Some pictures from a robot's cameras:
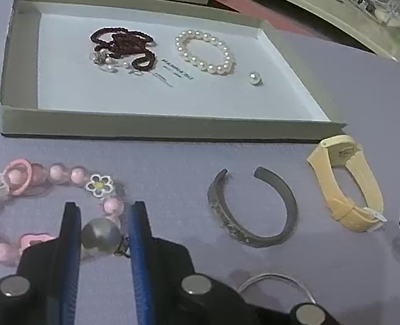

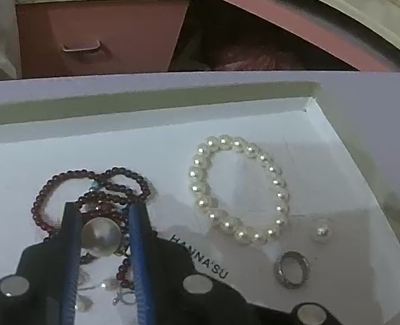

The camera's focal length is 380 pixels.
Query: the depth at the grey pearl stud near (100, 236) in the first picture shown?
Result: Roughly 122mm.
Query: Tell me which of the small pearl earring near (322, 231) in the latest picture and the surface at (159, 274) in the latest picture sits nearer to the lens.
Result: The surface at (159, 274) in the latest picture.
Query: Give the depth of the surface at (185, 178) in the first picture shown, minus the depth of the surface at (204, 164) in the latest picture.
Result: 38mm.
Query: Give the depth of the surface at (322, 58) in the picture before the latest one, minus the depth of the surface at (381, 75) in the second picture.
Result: 99mm.
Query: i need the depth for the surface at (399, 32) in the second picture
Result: Roughly 572mm.
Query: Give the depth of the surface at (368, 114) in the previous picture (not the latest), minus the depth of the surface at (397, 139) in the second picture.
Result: 104mm.
